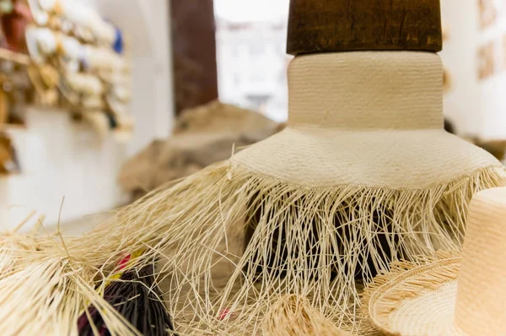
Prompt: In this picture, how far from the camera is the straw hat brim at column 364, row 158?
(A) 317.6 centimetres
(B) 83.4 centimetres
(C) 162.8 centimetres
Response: (B)

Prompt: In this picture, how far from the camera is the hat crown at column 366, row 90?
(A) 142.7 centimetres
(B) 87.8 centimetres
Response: (B)

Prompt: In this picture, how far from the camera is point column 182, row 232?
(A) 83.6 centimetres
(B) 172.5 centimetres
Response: (A)

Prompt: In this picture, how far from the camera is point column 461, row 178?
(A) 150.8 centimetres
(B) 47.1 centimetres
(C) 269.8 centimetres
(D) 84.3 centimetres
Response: (D)

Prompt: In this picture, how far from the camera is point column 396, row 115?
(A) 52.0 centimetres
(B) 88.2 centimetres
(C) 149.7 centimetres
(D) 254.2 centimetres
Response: (B)

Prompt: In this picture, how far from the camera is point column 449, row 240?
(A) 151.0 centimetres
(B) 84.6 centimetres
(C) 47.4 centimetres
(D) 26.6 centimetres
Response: (B)

